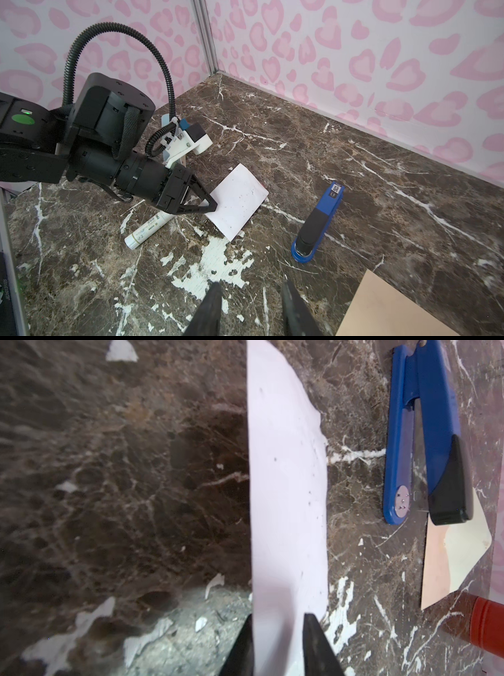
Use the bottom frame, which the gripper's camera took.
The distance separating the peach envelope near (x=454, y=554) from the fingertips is 0.356m.
